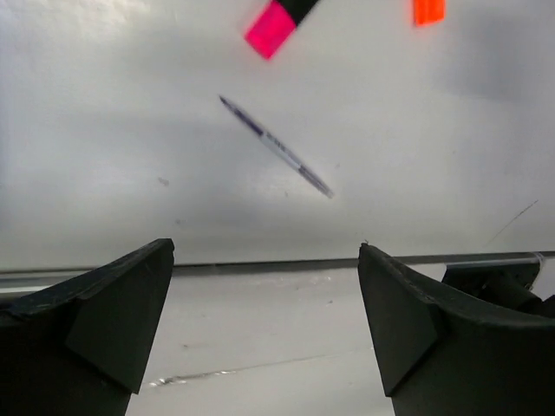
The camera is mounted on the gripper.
Q: how far r the fingers from the thin grey pen at pixel <264, 136>
(A) 16.6 centimetres (B) 11.7 centimetres (C) 33.5 centimetres (D) 23.6 centimetres
A: (A)
Q: How far apart are the fingertips and the pink-ended highlighter at pixel <282, 16>?
(A) 26.1 centimetres (B) 18.5 centimetres
A: (B)
